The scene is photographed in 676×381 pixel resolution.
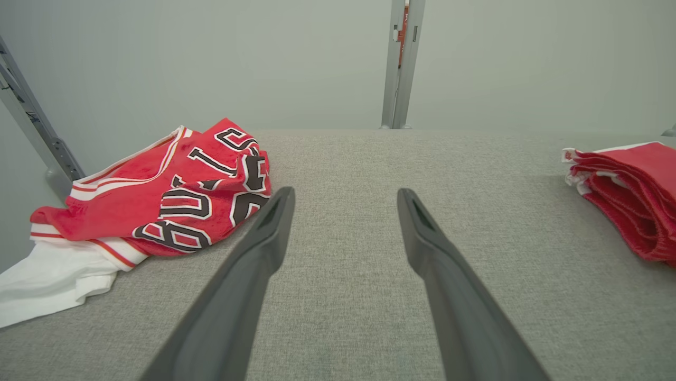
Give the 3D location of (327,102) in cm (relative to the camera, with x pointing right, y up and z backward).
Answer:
(-3.1, 22.2, -72.1)

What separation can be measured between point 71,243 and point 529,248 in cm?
41.2

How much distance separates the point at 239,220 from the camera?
22.8 cm

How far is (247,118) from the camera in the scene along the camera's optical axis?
73.6 centimetres

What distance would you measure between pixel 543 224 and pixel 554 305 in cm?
8.6

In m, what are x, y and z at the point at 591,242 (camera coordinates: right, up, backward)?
(0.227, -0.054, -0.222)

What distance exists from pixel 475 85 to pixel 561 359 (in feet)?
2.334

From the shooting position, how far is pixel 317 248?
8.72 inches

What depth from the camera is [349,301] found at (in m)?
0.185

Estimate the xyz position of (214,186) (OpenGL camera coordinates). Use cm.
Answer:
(-10.4, -0.3, -21.7)

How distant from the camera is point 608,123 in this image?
0.785m

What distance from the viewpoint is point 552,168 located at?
32.0cm

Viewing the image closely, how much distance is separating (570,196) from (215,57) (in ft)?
2.456

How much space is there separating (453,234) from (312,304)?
0.138 meters

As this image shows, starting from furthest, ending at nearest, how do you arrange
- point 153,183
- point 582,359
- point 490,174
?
point 490,174 → point 153,183 → point 582,359

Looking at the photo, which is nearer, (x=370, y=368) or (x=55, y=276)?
(x=370, y=368)

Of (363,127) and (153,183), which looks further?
(363,127)

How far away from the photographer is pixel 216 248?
223mm

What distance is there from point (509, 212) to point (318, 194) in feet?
0.637

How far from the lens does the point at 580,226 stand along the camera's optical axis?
238 mm

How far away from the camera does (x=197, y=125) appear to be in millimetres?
739

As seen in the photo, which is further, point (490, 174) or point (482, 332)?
point (490, 174)

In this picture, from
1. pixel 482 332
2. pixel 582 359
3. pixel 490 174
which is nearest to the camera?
pixel 482 332
